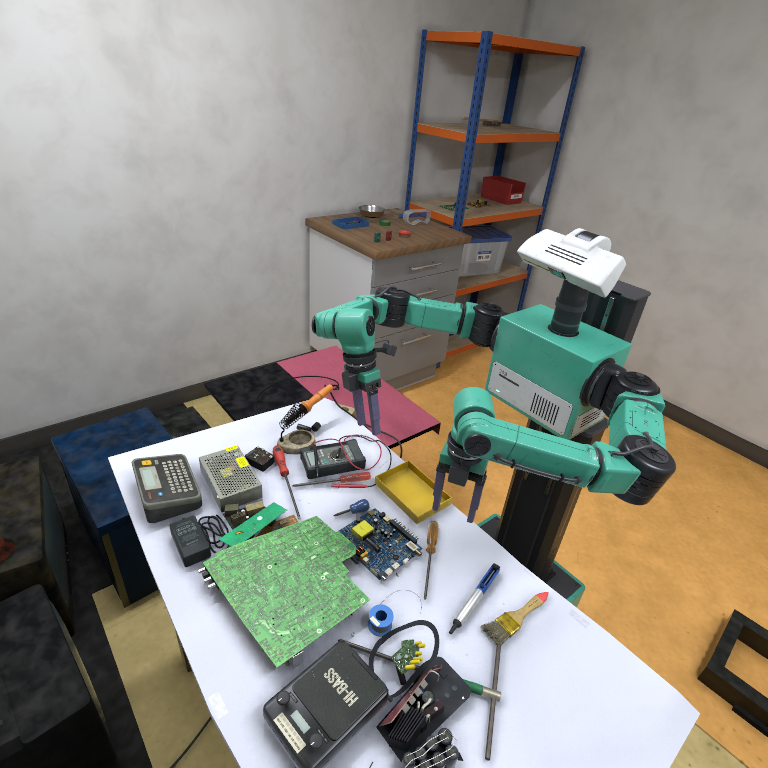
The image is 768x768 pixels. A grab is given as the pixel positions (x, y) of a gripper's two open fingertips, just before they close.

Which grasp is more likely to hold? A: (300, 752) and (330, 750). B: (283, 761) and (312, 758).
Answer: A

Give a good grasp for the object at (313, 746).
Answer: [[302, 746], [329, 744]]

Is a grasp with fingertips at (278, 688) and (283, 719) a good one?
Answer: Yes

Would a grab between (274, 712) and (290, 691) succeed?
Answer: Yes

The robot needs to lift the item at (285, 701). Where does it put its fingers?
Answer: [[269, 705], [296, 700]]

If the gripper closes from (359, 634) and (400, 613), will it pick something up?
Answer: Yes

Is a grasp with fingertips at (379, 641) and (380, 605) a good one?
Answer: Yes

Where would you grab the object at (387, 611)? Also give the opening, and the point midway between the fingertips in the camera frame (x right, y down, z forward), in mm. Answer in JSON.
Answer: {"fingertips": [[363, 620], [397, 625]], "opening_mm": 63, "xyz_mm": [-7, 445, 943]}

